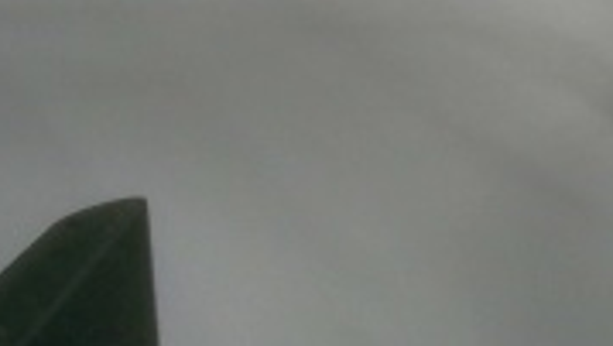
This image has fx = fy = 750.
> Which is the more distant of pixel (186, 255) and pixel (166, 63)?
pixel (166, 63)
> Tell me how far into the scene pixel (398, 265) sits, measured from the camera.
8.3 inches
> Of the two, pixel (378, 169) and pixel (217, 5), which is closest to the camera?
pixel (378, 169)
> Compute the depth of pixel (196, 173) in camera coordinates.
9.5 inches
